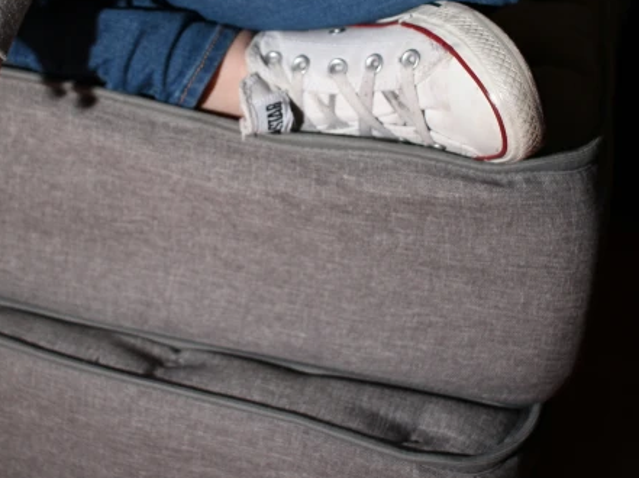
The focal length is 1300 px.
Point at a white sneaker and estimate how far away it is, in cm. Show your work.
Pixel: (400, 83)
Edge pixels: (249, 74), (536, 91)
Apparent span = sqrt((536 - 249)**2 + (91 - 74)**2) = 288 px
Real span ~ 17.4 cm
Distance from the camera = focal length * real span / apparent span = 1300 * 17.4 / 288 = 78.5 cm
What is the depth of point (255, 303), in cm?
80.8
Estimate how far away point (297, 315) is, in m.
0.805
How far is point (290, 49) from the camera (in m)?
0.830
